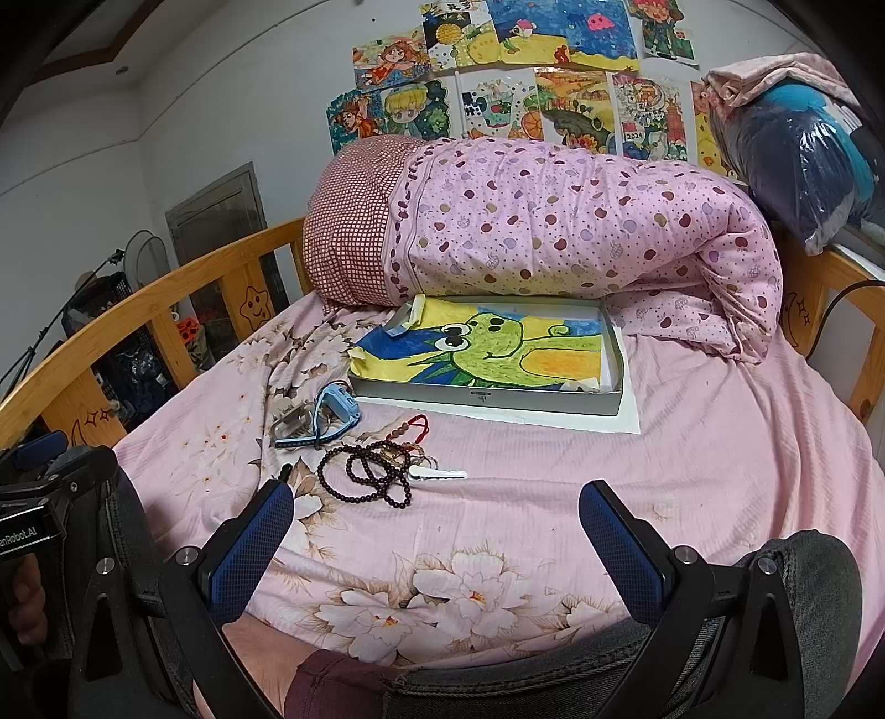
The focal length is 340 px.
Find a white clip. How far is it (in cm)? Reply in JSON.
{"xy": [437, 473], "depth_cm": 32.1}
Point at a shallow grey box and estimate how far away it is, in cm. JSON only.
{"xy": [487, 396], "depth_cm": 38.3}
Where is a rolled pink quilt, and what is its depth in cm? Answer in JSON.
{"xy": [553, 222], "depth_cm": 44.2}
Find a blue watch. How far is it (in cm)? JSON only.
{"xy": [332, 410], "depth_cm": 41.9}
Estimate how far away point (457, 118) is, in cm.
91.0
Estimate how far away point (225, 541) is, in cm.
6.9
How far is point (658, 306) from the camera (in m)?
0.450
